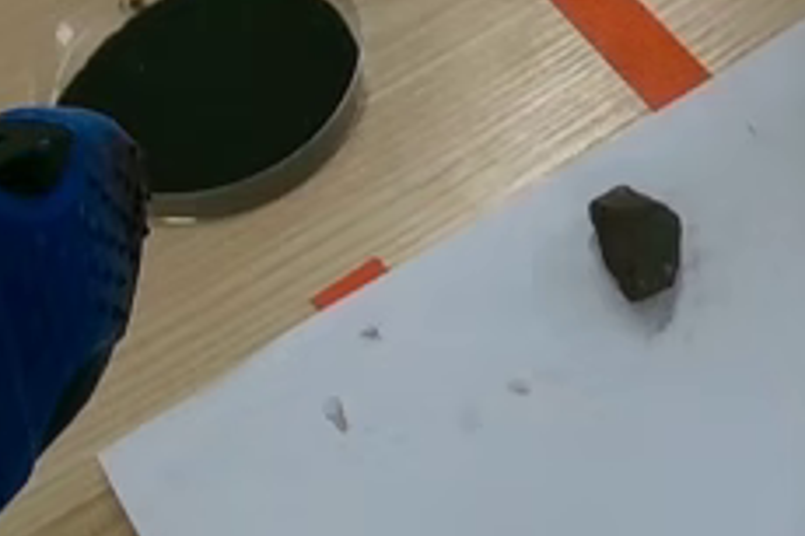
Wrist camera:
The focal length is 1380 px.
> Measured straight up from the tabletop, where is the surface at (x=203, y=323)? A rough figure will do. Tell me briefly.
It's 0 millimeters up.
